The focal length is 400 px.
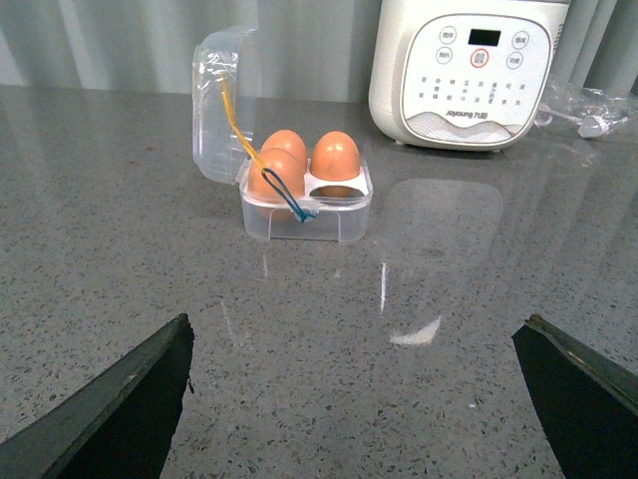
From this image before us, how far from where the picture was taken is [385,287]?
261 mm

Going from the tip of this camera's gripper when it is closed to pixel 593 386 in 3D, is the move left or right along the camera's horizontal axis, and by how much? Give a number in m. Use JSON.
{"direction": "right", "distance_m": 0.045}

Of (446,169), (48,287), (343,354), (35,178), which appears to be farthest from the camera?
(446,169)

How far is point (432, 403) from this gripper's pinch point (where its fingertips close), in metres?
0.111

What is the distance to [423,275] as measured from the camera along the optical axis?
0.900 ft

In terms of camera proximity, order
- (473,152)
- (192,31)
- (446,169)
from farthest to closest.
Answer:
(192,31) > (473,152) > (446,169)

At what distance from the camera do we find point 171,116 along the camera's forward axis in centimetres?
58.2

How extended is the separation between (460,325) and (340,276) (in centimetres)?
8.1

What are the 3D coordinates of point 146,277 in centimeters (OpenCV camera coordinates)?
(-11.1, 2.1, 25.6)

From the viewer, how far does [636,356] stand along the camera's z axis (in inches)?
8.63

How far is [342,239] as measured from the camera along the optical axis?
0.993 ft

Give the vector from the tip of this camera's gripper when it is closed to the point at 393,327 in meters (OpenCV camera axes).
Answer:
(0.034, 0.026, 0.128)

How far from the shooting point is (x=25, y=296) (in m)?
0.236

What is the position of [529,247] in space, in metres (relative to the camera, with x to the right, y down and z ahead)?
(0.167, 0.002, 0.313)

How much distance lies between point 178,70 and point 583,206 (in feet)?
2.108

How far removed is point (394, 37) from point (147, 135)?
32.1 centimetres

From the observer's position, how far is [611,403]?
0.073 metres

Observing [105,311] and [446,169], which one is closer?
[105,311]

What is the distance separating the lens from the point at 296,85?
701 mm

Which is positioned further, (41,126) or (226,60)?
(41,126)

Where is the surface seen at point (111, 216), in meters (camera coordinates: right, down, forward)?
(-0.168, -0.024, 0.321)

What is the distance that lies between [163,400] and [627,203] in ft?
1.549

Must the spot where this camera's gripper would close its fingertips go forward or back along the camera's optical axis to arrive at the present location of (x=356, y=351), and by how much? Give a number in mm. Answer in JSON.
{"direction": "forward", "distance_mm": 111}

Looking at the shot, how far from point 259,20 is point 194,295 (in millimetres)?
568

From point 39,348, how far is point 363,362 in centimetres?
16.8

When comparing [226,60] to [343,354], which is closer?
[343,354]

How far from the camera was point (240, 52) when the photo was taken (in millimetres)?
263
